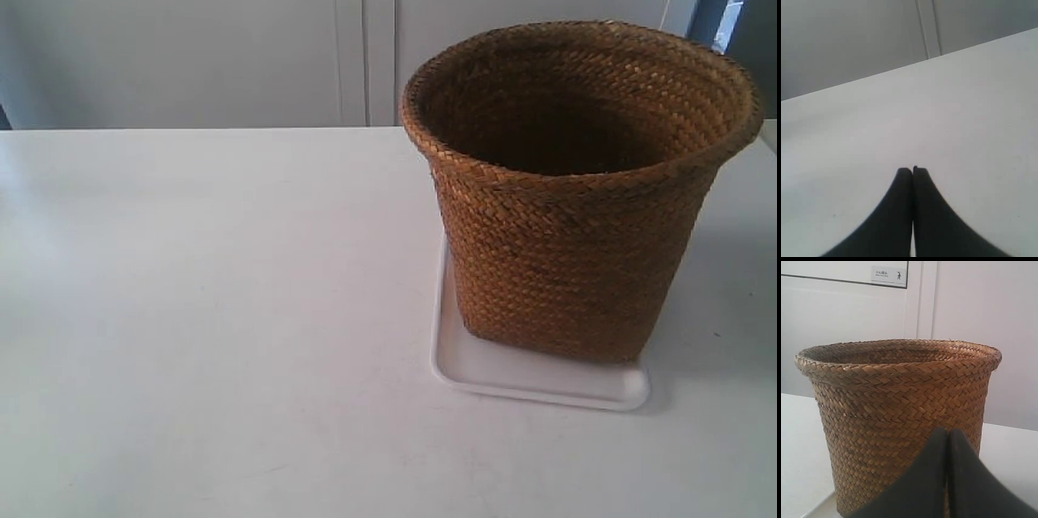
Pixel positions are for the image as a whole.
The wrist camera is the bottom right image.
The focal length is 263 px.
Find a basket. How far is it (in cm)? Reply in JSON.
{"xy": [895, 415], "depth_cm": 26.0}
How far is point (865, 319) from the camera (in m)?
1.042
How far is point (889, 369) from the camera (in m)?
0.235
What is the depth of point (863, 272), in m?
1.005
